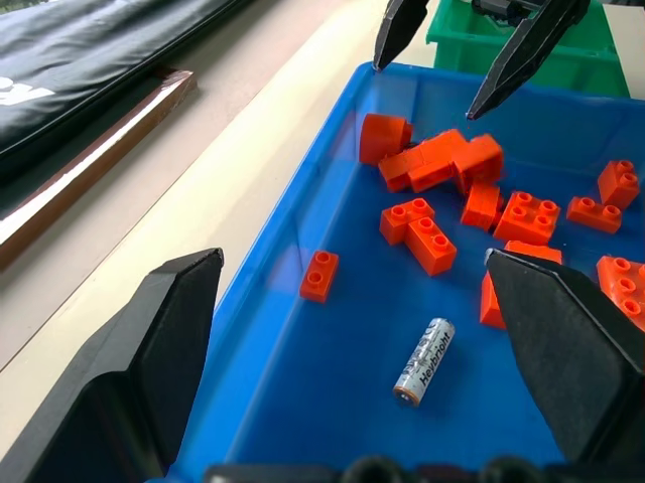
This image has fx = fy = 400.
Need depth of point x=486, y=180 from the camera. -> 11 inches from the camera.
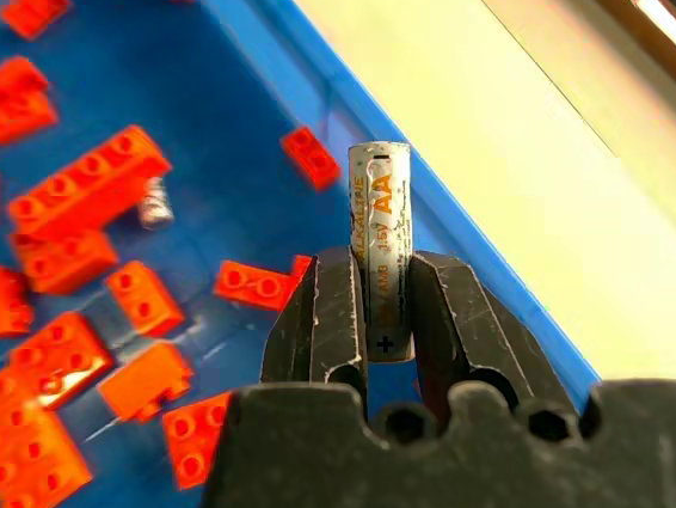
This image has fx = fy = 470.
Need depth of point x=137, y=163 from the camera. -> 8 inches from the camera.
